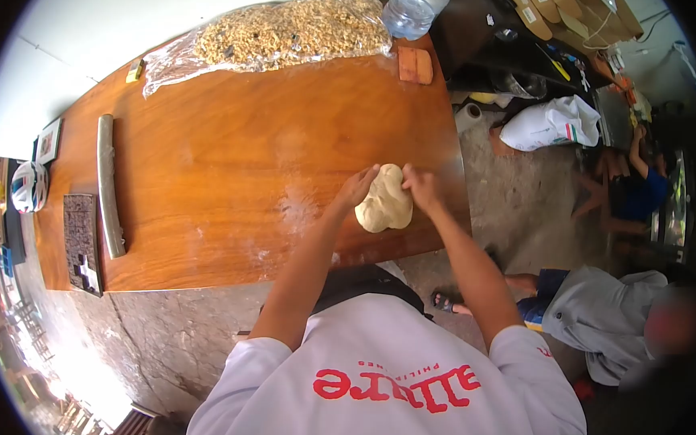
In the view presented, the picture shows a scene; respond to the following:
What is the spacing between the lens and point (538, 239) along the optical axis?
5.220ft

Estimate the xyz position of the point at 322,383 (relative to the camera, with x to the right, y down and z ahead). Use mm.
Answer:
(-26, 167, 208)

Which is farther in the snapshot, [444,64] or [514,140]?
[514,140]

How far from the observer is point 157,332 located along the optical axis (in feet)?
4.393

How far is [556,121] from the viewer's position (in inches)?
38.12

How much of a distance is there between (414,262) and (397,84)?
1.135 meters

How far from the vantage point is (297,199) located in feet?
2.167

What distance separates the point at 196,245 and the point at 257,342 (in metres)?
0.494

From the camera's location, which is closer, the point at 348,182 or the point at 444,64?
the point at 348,182

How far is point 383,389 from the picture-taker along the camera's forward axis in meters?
0.201

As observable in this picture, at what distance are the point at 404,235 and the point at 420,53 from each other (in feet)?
1.944

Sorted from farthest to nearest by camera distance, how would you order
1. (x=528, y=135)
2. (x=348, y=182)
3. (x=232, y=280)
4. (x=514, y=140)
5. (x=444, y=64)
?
1. (x=514, y=140)
2. (x=528, y=135)
3. (x=444, y=64)
4. (x=232, y=280)
5. (x=348, y=182)

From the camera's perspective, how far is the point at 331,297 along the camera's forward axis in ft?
1.610

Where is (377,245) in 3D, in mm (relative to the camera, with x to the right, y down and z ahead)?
(84, 80, 696)

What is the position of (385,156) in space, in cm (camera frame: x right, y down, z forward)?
(10.5, -16.9, 67.2)

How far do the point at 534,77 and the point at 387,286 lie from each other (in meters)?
1.412

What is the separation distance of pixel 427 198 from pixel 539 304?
99.8 centimetres

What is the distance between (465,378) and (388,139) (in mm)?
618

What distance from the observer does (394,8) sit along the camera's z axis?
0.537 metres

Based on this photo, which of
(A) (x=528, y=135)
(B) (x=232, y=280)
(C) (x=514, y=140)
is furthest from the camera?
(C) (x=514, y=140)

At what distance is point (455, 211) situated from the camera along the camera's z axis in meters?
0.703

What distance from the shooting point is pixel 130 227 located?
60.5 centimetres

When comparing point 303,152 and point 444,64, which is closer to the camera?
point 303,152
